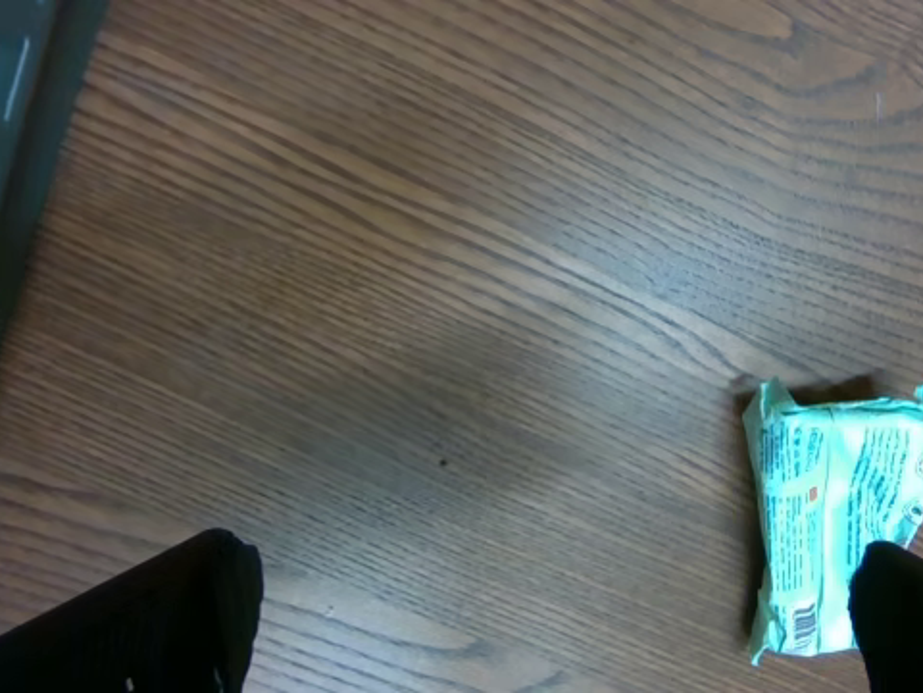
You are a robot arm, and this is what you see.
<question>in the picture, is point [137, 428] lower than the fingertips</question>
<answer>no</answer>
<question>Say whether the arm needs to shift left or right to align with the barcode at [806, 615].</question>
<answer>right</answer>
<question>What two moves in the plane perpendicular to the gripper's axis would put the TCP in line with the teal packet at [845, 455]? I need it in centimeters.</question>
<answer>right: 11.3, down: 6.9</answer>
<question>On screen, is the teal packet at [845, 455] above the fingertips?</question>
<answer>yes</answer>
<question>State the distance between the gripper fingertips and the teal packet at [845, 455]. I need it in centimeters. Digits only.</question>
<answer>18.3</answer>
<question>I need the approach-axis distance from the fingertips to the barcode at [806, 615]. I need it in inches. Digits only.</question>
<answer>4.2</answer>
